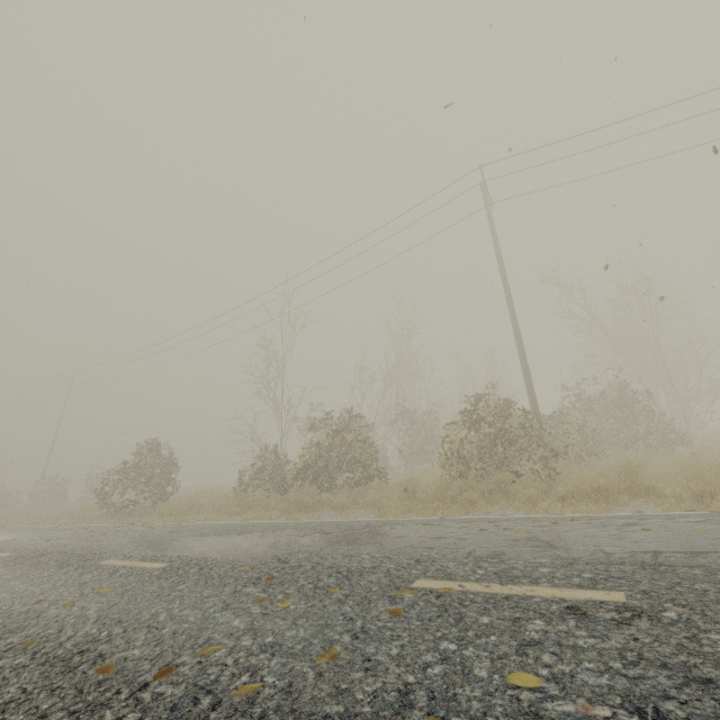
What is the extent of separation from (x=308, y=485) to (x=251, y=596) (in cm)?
876

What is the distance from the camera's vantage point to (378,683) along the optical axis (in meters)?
1.79

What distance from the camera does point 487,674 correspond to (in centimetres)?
176

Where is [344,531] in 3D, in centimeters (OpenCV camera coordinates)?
(-25, 279, 586)

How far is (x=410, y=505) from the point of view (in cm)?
870

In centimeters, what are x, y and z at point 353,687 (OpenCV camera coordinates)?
(-3, 162, 178)

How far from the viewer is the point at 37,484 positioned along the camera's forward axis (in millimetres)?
29188

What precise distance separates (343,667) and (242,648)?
30.0 inches

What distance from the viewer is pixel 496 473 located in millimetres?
8781

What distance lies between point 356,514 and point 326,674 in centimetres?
737

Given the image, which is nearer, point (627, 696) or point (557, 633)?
point (627, 696)

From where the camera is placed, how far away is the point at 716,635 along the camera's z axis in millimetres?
1858

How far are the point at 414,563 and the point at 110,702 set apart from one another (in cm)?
255

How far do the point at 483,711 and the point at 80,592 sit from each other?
4457mm

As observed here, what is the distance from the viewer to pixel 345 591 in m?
3.06

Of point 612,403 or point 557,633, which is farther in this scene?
point 612,403

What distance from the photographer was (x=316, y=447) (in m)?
13.4

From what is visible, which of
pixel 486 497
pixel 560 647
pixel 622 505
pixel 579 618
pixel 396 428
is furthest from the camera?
pixel 396 428

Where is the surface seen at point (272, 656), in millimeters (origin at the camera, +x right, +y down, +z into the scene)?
(-524, 1782, 2164)

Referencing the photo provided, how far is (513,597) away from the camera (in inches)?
101

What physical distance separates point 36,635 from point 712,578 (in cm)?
516

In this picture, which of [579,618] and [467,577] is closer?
[579,618]

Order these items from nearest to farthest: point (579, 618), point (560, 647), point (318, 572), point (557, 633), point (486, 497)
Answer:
point (560, 647)
point (557, 633)
point (579, 618)
point (318, 572)
point (486, 497)
